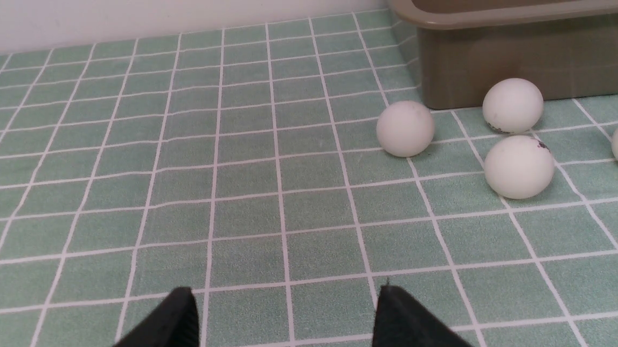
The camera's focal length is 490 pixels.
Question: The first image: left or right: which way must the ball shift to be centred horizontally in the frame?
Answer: Left

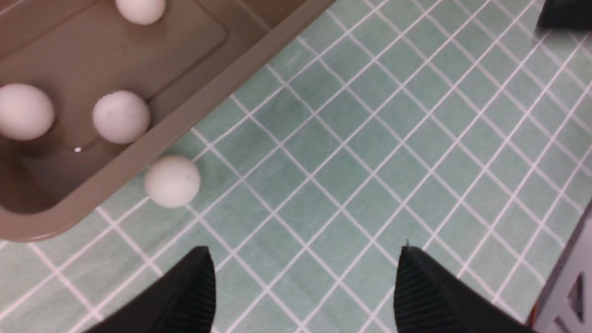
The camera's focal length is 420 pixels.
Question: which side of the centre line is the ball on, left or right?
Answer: Left

